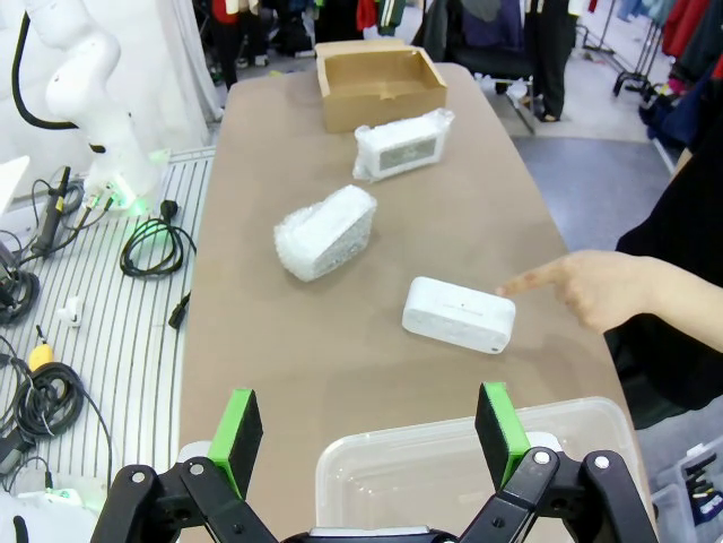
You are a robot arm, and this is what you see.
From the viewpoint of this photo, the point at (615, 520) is 7.2 cm away.
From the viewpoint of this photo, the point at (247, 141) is 78.4 cm away.
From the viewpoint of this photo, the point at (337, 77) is 86.4 cm away.
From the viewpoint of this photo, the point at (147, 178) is 87.3 cm away.
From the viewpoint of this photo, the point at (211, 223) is 66.3 cm away.
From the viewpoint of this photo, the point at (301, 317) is 56.2 cm away.
